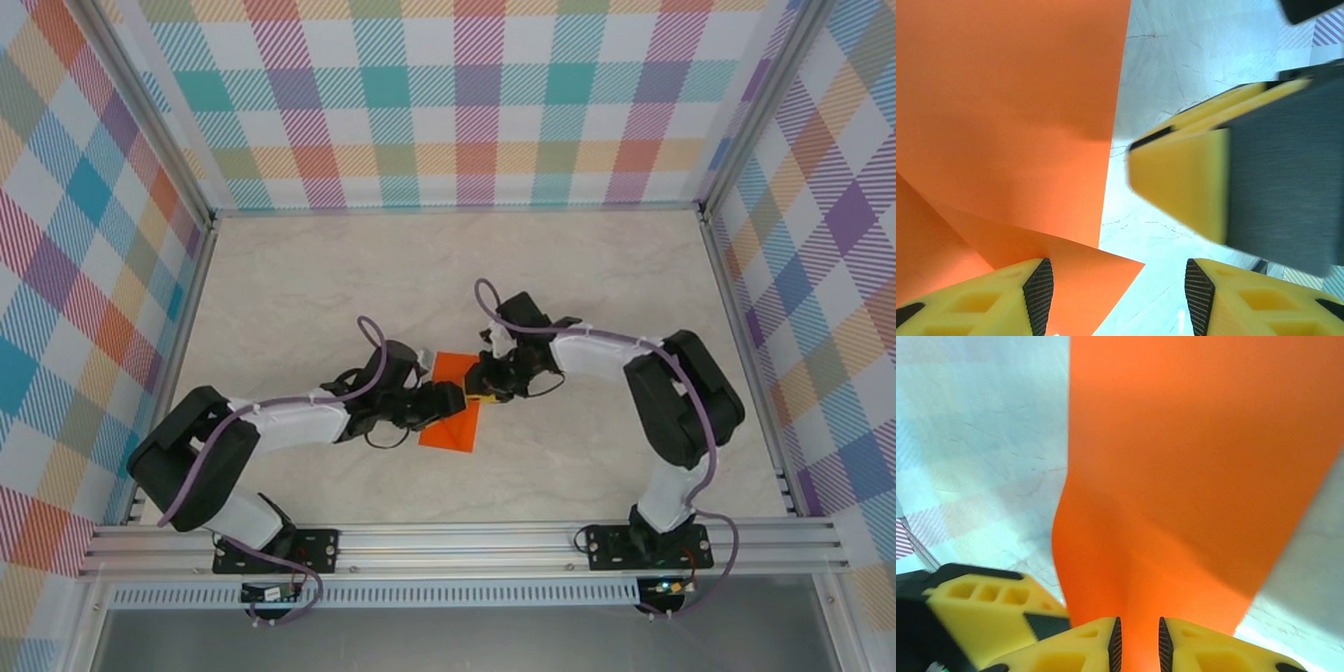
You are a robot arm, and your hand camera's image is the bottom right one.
**Question:** How far off is the orange paper near column 1200, row 465 from the hand's fingertips (centimetres)?
**Answer:** 5.6

